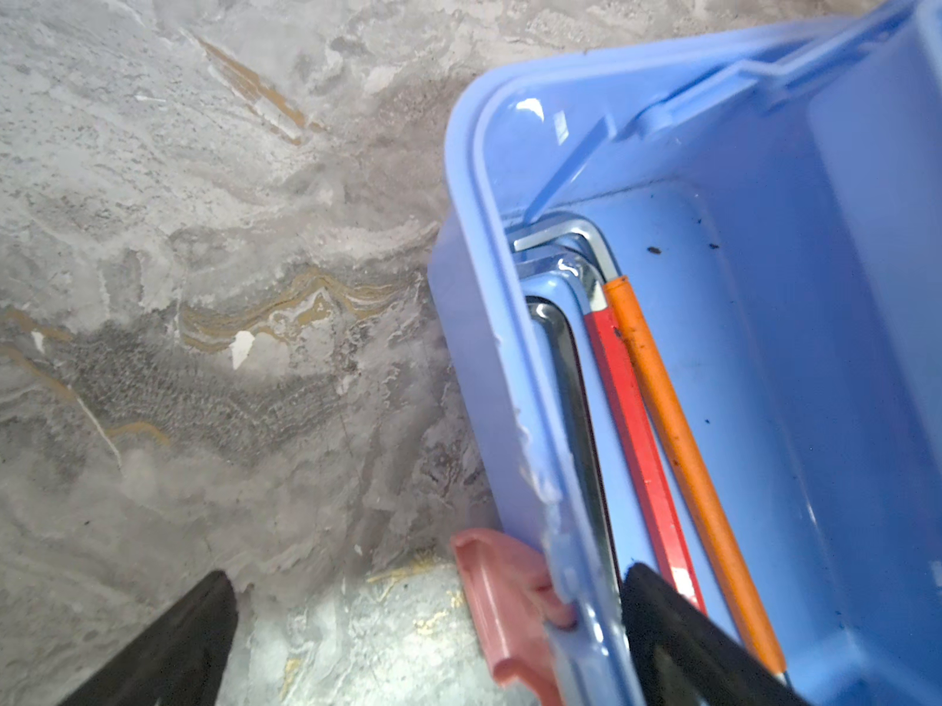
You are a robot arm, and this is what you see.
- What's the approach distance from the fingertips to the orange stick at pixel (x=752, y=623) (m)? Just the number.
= 0.04
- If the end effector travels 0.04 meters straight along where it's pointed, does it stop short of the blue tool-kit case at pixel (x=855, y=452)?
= Yes.
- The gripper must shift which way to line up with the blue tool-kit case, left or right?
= right
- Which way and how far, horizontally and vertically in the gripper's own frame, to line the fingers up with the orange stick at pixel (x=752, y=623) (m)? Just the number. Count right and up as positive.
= (0.13, -0.07)
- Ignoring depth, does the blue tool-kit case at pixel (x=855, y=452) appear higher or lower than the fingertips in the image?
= Higher.
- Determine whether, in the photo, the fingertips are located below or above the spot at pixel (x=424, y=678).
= Above.
